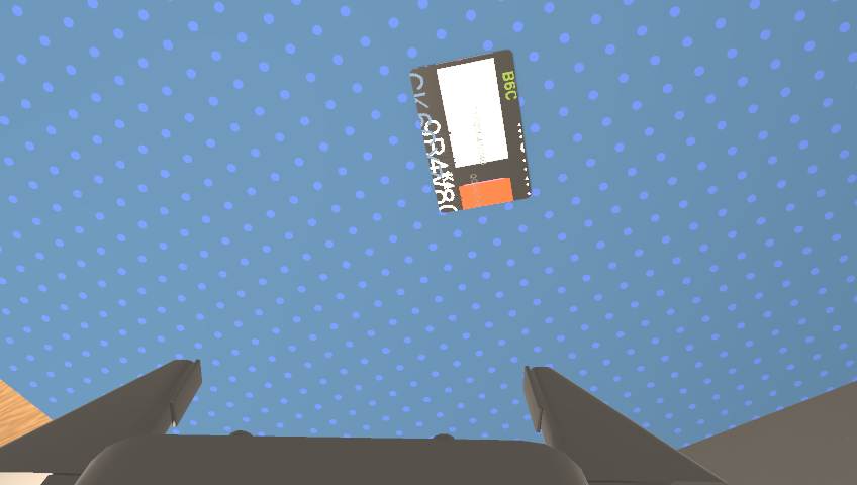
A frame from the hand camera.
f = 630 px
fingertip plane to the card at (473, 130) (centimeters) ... 21
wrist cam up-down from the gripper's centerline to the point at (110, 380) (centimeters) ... down by 15
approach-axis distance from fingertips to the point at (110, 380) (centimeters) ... 25
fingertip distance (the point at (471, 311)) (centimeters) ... 25
